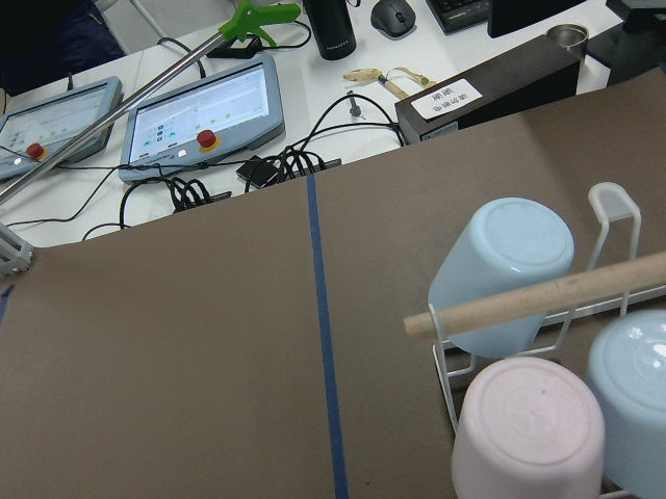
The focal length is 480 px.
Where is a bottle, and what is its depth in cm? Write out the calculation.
Pixel: (329, 16)
Edge pixels: (313, 31), (350, 21)
Size in the image = √((350 - 313)² + (31 - 21)²) = 38 px
Physical size ≈ 6.8 cm
Distance from the camera = focal length × physical size / size in the image = 480 × 6.8 / 38 = 85.9 cm
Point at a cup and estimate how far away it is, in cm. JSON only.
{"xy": [628, 353], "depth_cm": 21.2}
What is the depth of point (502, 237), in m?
0.263
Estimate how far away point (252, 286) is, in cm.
49.9
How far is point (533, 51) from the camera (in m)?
0.645
